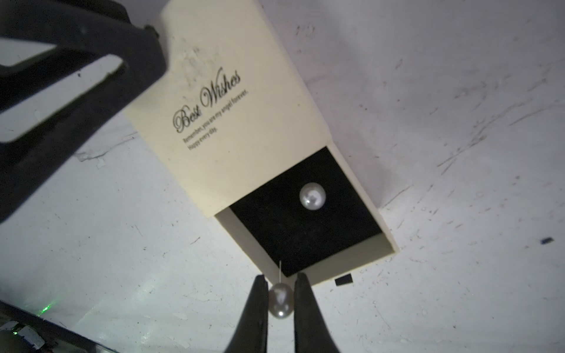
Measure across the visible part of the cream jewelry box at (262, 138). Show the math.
Actual span ≈ 7.9 cm
Edges: (181, 185), (316, 107)
Span in the image = √((316 − 181)² + (185 − 107)²) = 156 px
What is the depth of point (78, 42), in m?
0.062
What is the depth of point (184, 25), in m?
0.080
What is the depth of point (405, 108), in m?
0.108
